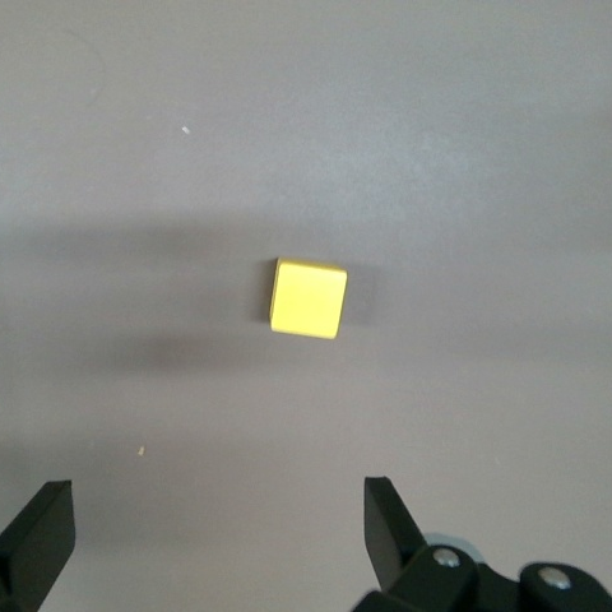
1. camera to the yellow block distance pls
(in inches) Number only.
14.2
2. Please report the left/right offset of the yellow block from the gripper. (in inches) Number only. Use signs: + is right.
+2.1
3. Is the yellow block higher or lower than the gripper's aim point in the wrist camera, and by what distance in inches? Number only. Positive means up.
+2.0
